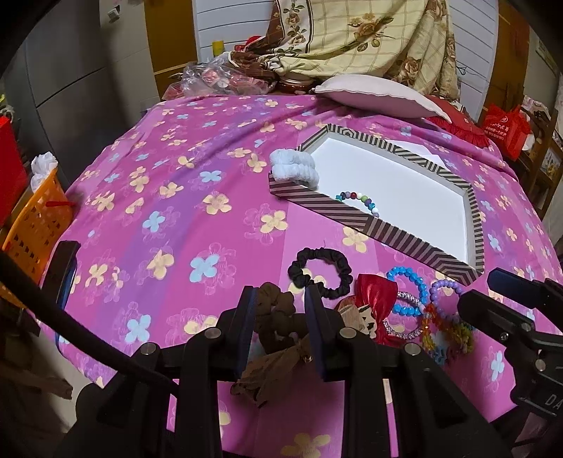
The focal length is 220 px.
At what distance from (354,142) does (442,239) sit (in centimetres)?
26.6

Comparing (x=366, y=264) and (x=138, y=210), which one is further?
(x=138, y=210)

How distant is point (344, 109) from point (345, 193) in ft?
1.31

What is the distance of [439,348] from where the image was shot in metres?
0.17

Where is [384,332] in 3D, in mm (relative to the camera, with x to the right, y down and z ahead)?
(100, 92, 179)

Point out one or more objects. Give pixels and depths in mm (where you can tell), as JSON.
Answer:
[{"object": "light blue scrunchie", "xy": [294, 169], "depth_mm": 265}, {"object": "red bow", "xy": [375, 292], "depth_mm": 199}, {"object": "pale pillow", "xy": [377, 95], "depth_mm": 444}, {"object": "black scrunchie", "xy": [320, 271], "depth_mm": 242}, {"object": "multicolour bead bracelet", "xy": [359, 201]}, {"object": "brown scrunchie", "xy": [278, 310], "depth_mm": 191}]

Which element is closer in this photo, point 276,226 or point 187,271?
point 187,271

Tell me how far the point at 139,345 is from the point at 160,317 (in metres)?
0.04

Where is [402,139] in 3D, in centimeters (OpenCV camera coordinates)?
(31.7, -25.6, 46.6)

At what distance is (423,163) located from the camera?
0.34 m

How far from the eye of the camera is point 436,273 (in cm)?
23.2

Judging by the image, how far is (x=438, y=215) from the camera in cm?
29.3

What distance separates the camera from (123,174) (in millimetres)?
383

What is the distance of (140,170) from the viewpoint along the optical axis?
1.259ft

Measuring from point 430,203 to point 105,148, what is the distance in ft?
2.90

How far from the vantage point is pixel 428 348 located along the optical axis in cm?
17.2

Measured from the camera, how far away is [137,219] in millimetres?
291

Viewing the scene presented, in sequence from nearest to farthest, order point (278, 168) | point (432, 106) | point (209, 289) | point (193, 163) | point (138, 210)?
1. point (209, 289)
2. point (278, 168)
3. point (138, 210)
4. point (193, 163)
5. point (432, 106)
